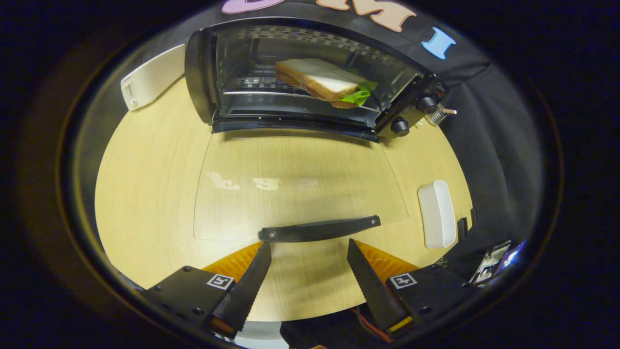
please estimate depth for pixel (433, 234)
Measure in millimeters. roughly 211 mm
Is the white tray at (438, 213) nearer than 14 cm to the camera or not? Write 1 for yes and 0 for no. 0
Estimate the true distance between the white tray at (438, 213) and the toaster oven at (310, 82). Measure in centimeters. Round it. roughly 30 cm
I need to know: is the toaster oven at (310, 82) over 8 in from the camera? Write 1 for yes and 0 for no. 0
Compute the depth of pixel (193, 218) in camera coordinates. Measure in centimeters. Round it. roughly 15 cm
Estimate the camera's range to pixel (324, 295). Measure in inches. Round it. roughly 6 in
